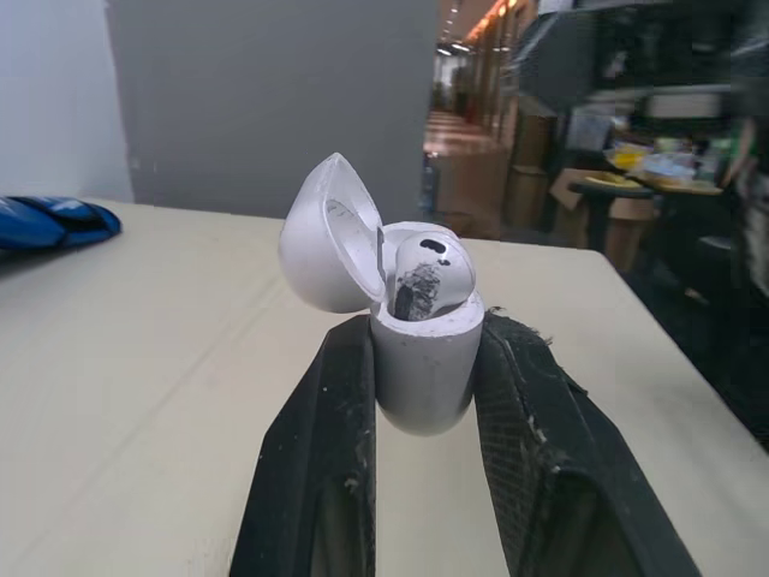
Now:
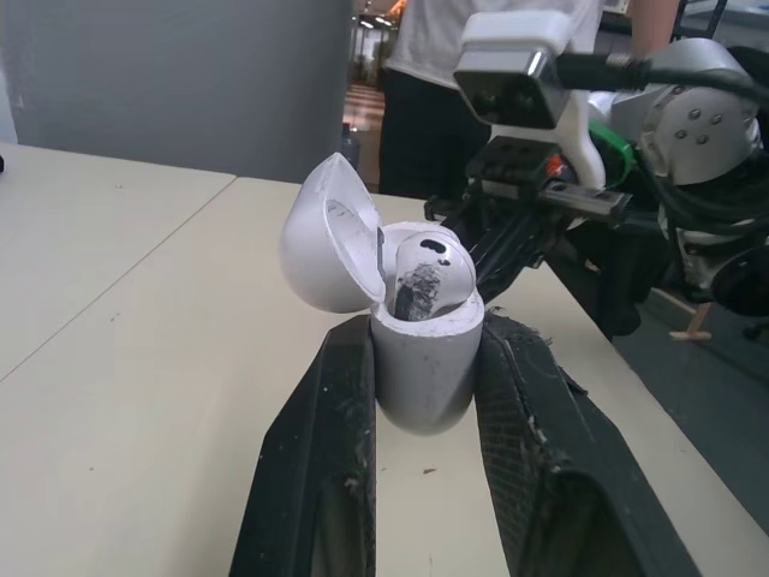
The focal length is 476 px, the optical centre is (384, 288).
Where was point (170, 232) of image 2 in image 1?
[261, 284]
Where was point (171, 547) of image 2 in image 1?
out of view
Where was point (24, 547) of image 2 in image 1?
out of view
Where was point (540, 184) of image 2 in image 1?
moved
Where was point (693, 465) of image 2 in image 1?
out of view
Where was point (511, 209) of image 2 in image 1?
moved
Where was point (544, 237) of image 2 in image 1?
moved
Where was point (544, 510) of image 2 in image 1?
on the gripper
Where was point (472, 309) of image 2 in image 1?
on the gripper
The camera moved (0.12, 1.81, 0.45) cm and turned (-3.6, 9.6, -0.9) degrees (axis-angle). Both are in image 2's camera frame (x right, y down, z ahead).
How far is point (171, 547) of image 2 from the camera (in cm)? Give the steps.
Same point in image 1: out of view, so can't triangulate
Estimated depth ≈ 18.8 cm
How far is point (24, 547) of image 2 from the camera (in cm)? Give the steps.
Same point in image 1: out of view, so can't triangulate
Estimated depth ≈ 18.2 cm
